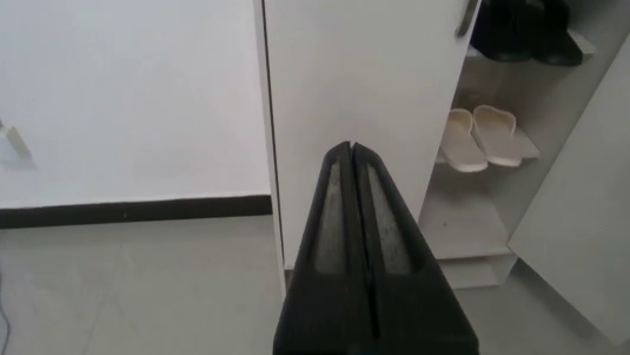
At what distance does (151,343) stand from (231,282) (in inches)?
7.53

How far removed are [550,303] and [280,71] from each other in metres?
0.81

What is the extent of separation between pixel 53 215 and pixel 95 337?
32.5cm

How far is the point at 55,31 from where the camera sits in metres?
0.65

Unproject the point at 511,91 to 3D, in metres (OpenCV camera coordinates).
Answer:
(0.391, -0.171, 0.759)

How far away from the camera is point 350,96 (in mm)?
473

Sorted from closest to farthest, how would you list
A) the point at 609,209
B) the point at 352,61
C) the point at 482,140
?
1. the point at 352,61
2. the point at 609,209
3. the point at 482,140

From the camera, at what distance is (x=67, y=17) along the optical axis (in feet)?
2.08

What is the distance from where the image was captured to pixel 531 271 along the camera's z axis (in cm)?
90.4

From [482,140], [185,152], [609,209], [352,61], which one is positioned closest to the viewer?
[352,61]

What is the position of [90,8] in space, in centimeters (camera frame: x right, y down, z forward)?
(-36.5, -27.4, 62.9)

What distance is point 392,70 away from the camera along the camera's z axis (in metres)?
0.46

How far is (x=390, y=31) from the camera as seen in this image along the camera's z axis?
0.42 metres

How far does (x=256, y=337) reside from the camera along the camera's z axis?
30.74 inches

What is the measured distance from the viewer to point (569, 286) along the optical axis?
676mm

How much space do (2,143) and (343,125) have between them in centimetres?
69.3

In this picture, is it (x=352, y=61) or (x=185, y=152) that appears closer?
(x=352, y=61)

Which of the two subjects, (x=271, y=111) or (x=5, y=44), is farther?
(x=5, y=44)

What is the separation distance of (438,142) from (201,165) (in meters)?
0.54

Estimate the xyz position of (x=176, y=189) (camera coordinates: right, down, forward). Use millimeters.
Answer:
(-323, 27, 910)

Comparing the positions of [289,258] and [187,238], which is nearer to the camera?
[289,258]

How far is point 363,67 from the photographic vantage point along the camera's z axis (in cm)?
44.8

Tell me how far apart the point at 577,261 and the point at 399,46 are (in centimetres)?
49.8
